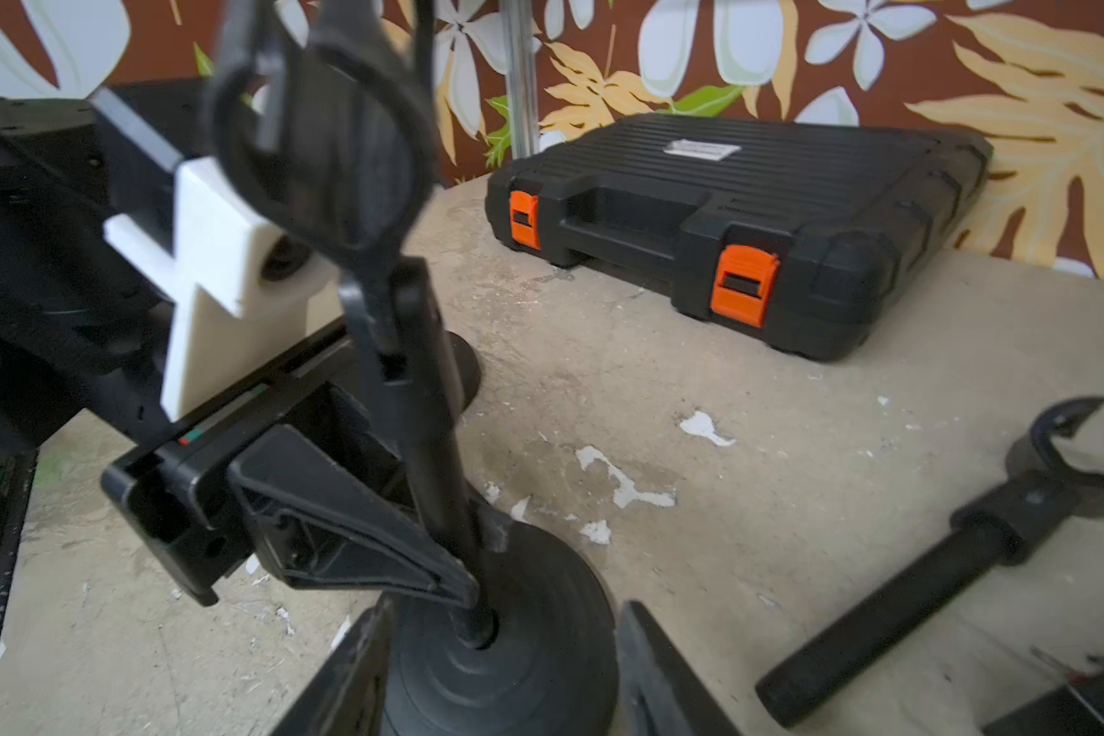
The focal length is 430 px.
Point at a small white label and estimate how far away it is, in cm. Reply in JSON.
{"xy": [704, 150], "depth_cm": 42.0}
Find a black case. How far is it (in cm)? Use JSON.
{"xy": [849, 201], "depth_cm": 29.3}
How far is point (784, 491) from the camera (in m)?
0.231
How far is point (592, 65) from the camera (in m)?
0.639
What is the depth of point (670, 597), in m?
0.199
